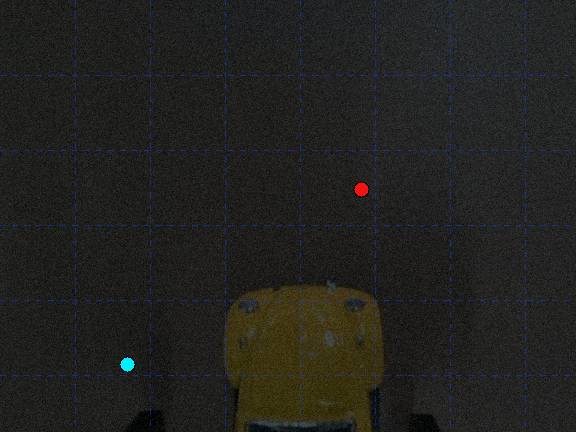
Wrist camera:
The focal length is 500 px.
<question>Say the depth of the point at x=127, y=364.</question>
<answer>165 mm</answer>
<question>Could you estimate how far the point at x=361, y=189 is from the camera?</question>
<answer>159 mm</answer>
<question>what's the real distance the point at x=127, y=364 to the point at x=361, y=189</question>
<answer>95 mm</answer>
